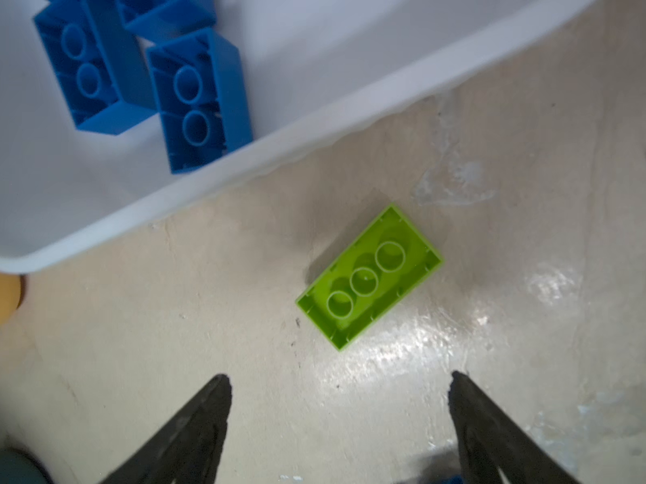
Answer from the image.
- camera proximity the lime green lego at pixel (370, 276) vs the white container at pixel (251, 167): The white container
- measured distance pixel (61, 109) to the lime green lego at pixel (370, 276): 0.186 m
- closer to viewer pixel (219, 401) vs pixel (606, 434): Pixel (219, 401)
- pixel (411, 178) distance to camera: 0.119 m
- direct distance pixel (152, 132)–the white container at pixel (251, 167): 0.117 m
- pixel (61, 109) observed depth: 0.157 m
